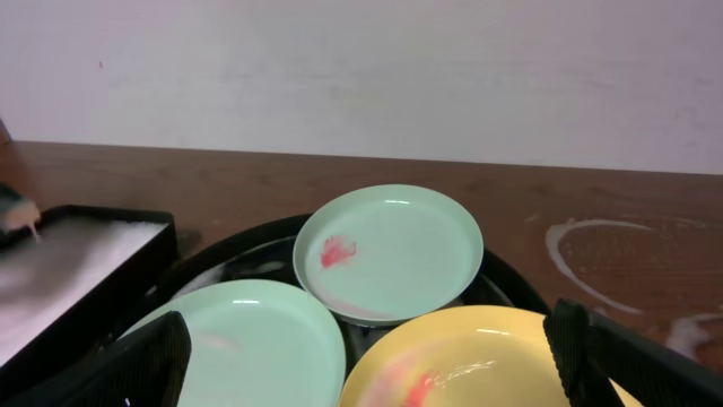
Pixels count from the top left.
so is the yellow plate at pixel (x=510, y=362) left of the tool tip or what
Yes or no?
no
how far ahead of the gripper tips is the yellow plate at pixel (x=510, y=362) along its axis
0.117 metres
